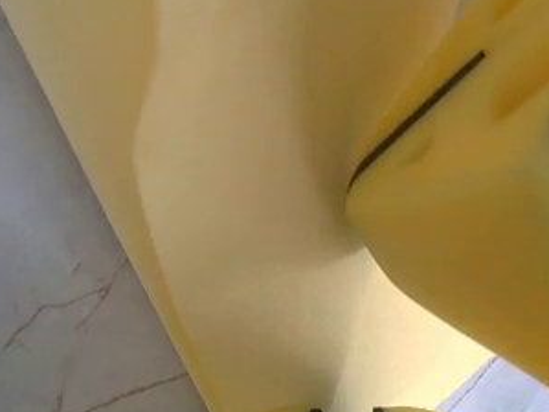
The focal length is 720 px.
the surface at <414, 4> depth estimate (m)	0.091
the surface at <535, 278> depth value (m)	0.056
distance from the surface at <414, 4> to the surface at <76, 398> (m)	0.061
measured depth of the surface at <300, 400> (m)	0.093
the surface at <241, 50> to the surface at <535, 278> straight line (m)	0.041
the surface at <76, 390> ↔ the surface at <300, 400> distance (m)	0.029
